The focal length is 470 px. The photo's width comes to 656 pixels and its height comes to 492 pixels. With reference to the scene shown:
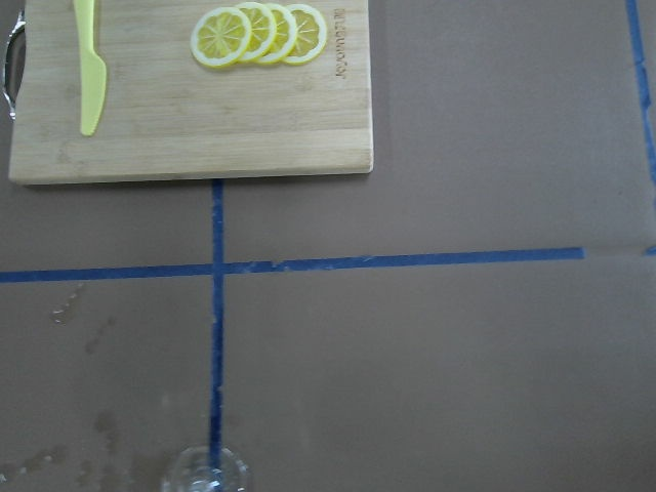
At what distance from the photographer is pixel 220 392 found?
1.333 ft

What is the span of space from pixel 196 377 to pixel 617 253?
383mm

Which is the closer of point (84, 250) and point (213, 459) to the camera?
point (213, 459)

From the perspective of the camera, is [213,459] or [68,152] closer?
[213,459]

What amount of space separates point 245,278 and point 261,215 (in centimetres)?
5.8

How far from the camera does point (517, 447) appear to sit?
1.289 ft

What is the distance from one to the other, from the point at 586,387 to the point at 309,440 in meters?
0.238

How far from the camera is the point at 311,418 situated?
0.401 metres

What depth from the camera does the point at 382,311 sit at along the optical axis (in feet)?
1.357

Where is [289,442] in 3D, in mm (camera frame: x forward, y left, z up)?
(398, 33, -166)

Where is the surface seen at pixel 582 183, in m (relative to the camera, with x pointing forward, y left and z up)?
(0.426, -0.228, 0.054)

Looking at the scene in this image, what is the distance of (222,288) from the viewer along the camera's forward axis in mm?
421

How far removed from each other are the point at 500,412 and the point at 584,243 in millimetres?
165

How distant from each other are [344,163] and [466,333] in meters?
0.182

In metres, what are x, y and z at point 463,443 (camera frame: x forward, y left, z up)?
(0.395, -0.112, -0.166)

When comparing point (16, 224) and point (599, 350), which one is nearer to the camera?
point (599, 350)

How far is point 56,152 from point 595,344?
1.649 feet

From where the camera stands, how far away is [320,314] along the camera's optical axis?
0.414 meters

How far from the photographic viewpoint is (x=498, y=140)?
1.425 ft

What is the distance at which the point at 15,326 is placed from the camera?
1.381 ft

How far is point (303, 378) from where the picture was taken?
0.406 m
